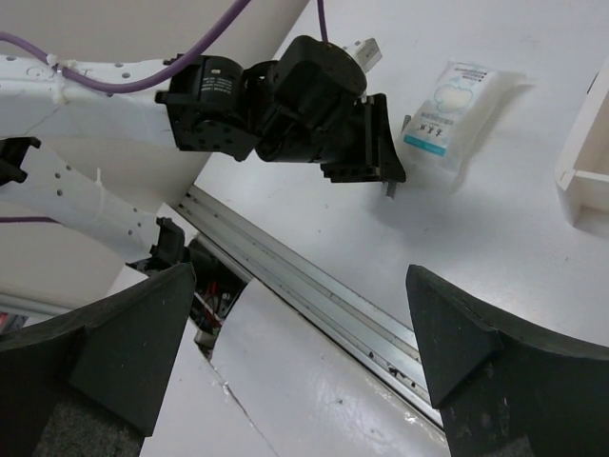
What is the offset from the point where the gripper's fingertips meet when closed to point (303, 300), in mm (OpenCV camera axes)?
(-8, 85, 373)

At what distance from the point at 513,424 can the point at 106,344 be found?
0.295ft

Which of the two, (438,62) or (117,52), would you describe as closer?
(438,62)

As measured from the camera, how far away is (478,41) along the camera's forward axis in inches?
20.14

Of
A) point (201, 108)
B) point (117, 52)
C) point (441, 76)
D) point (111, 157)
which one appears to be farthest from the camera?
point (111, 157)

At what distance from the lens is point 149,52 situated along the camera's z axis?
0.737m

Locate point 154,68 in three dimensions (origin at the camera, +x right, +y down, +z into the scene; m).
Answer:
(-0.134, -0.133, 0.313)

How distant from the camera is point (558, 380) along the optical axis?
57 mm

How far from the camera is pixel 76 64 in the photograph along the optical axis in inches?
12.28

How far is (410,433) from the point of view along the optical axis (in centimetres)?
36.4

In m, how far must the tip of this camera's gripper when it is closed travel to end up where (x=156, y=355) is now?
0.059

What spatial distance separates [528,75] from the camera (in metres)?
0.446

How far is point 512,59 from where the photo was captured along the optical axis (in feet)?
1.535

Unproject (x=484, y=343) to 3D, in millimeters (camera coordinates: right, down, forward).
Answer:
(38, 26, 81)

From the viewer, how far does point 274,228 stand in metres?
0.611

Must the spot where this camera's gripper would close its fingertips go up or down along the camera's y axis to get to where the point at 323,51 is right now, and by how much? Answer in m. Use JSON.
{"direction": "up", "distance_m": 0.154}

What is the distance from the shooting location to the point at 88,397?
8.1 cm

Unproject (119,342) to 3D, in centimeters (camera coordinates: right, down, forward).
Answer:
(-4.9, 3.0, 9.4)

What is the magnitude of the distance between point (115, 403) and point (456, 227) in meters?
0.397

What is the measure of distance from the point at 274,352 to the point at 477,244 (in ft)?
0.958

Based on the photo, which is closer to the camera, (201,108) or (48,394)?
(48,394)

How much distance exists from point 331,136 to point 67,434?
311 millimetres

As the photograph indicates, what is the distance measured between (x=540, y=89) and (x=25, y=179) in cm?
57.0

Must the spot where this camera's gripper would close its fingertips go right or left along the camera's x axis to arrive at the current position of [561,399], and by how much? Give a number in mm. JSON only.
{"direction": "right", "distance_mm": 44}

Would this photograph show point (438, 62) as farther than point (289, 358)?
Yes

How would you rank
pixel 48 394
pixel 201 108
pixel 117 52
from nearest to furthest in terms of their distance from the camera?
1. pixel 48 394
2. pixel 201 108
3. pixel 117 52

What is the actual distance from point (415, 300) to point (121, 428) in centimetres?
10.0
